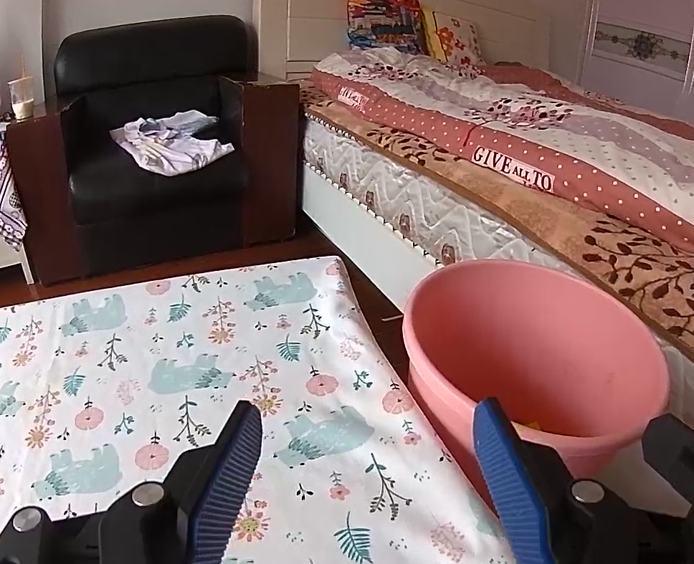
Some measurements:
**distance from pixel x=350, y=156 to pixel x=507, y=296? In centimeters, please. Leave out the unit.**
81.0

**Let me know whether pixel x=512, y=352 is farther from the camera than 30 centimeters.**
Yes.

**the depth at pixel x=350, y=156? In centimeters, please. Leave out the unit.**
113.2

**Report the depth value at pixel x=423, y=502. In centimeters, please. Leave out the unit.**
22.9

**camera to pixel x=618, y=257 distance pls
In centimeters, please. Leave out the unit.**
51.3

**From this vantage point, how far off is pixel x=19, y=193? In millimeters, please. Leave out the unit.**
1020

